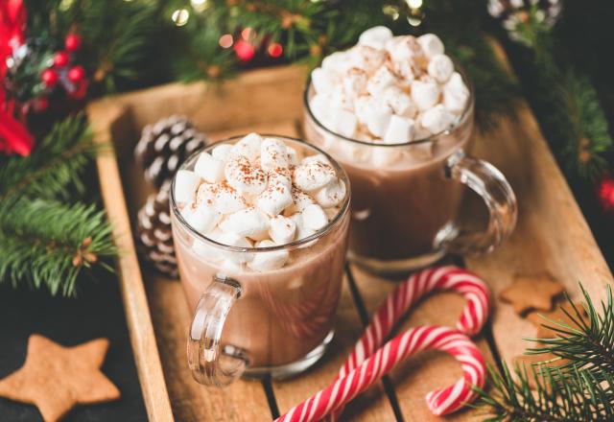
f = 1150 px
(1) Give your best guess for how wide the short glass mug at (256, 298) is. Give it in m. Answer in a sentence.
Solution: To grasp the short glass mug at (256, 298), the gripper must open about 0.085m.
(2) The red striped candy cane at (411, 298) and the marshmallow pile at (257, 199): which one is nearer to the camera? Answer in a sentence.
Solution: Of the red striped candy cane at (411, 298) and the marshmallow pile at (257, 199), nearest the camera position is the marshmallow pile.
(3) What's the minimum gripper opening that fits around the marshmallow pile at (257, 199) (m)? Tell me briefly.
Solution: The estimated width of the marshmallow pile at (257, 199) is 0.075m.
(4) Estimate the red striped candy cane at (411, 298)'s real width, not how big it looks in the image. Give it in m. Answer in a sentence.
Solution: The span of the red striped candy cane at (411, 298) from edge to edge is 0.042m.
